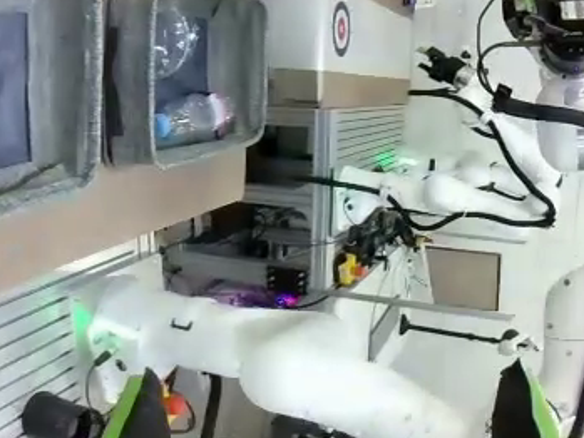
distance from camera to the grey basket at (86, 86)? Roughly 60 centimetres.
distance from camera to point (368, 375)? Roughly 78 centimetres.
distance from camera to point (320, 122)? Roughly 187 centimetres.
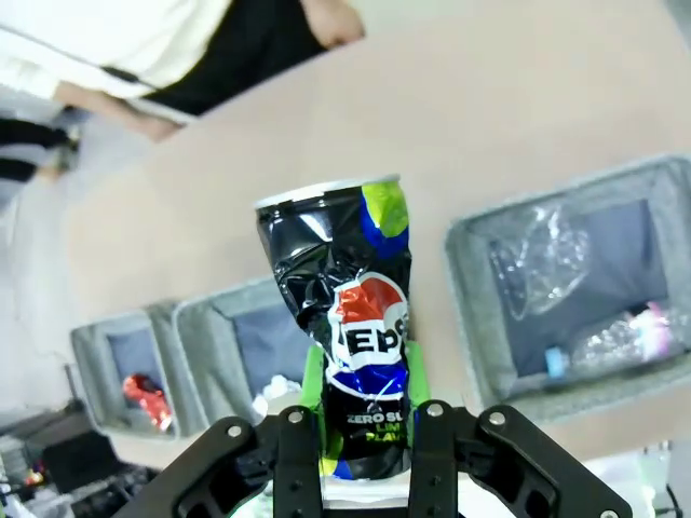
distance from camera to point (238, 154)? Roughly 56 centimetres.
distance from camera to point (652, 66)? Roughly 32 centimetres.
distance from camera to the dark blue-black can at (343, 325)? Roughly 11 centimetres.
